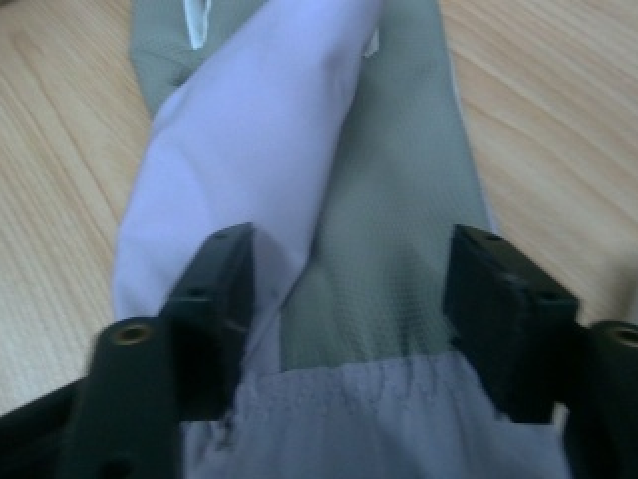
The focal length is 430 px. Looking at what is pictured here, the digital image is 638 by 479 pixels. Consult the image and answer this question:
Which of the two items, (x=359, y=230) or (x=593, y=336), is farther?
(x=359, y=230)

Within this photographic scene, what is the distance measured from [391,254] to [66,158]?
0.118 m

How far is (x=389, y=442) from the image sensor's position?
89 millimetres

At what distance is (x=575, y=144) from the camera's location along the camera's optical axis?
153 mm

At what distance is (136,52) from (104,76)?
34mm

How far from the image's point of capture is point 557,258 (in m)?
0.135

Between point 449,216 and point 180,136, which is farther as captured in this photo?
point 449,216

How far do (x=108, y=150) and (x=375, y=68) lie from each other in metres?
0.100

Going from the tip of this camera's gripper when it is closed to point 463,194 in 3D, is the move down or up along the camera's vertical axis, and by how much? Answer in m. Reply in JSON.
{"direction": "up", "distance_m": 0.020}

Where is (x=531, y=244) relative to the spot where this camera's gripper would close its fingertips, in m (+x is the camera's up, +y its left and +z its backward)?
(0.005, -0.061, -0.025)

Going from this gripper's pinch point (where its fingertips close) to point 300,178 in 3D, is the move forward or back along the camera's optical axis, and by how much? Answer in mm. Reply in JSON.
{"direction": "back", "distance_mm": 20}

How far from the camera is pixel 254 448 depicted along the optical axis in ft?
0.287

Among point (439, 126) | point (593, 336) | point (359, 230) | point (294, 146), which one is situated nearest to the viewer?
point (593, 336)

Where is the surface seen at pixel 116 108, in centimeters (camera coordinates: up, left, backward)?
(4.9, 7.6, -15.9)

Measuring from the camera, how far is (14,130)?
15.5 centimetres

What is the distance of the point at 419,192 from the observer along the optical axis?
0.128 m

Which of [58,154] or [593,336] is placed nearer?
[593,336]

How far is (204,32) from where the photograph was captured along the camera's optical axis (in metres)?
0.143

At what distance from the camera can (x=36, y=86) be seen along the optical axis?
16.4cm

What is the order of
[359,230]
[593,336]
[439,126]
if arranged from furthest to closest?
[439,126]
[359,230]
[593,336]

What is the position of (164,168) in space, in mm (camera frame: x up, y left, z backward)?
(16, 34, -96)

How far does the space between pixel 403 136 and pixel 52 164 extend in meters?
0.121

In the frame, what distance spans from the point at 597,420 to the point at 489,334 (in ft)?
0.071

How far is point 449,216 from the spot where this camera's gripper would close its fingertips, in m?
0.035

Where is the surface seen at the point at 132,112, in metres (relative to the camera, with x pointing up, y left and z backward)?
(0.047, 0.069, -0.158)

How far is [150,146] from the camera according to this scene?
0.323 feet
